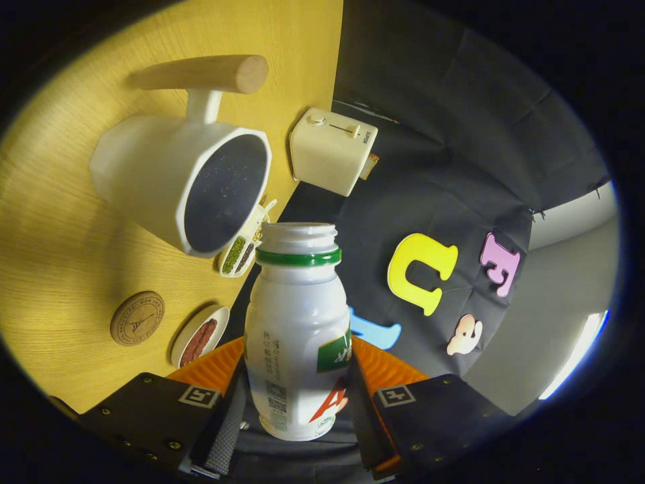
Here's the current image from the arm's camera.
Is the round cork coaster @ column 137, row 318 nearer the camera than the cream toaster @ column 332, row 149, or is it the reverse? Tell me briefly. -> It's the round cork coaster.
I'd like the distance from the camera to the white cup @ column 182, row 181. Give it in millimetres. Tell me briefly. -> 70 mm or so.
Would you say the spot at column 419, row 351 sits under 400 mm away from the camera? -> no
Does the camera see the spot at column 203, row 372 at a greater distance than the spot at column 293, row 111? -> no
